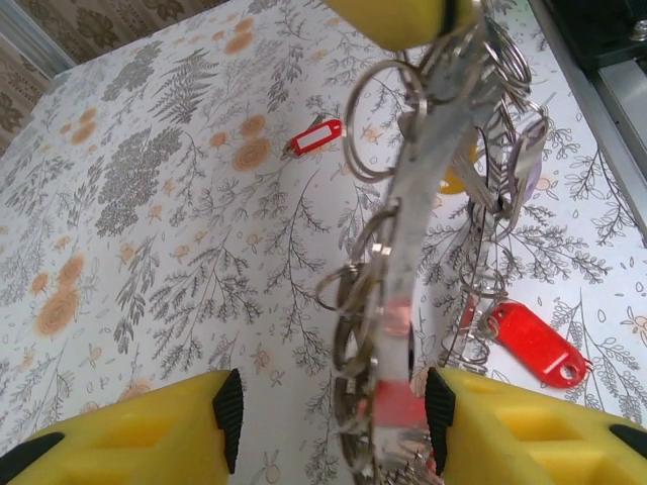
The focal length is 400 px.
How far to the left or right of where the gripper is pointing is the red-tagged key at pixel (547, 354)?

Right: 10.3 centimetres

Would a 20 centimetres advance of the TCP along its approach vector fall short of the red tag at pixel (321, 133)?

Yes

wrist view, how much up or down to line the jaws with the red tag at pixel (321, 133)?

Up: 1.0 centimetres

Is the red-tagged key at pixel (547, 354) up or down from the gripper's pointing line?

Down

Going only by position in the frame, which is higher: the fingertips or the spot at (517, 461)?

The fingertips

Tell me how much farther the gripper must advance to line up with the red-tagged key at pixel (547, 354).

Approximately 7.5 centimetres

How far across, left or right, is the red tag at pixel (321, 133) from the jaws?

Left: 0.7 centimetres

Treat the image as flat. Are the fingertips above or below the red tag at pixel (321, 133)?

Below

